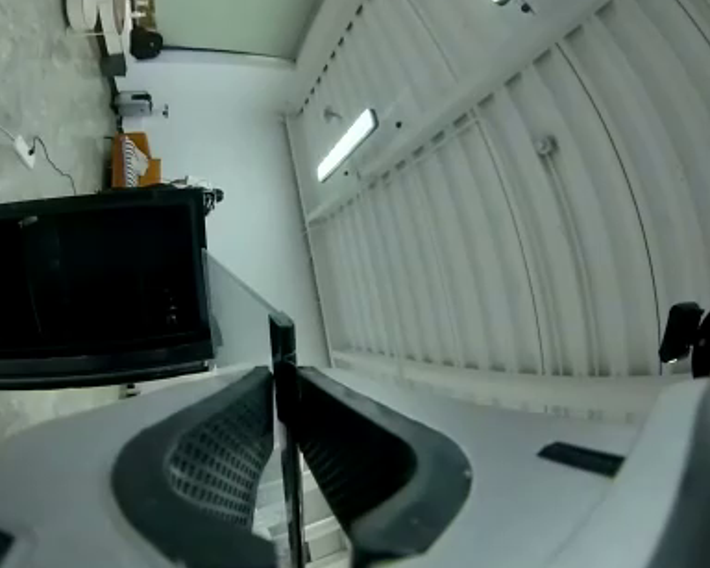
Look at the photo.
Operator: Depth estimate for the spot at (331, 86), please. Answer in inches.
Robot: about 117.6 in
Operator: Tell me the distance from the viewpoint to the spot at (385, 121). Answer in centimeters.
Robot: about 243.7 cm
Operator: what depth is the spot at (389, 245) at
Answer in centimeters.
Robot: about 280.1 cm
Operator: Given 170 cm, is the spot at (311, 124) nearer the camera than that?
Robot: no
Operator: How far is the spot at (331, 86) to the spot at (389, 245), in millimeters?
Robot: about 2159 mm
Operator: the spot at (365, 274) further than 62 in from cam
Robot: yes
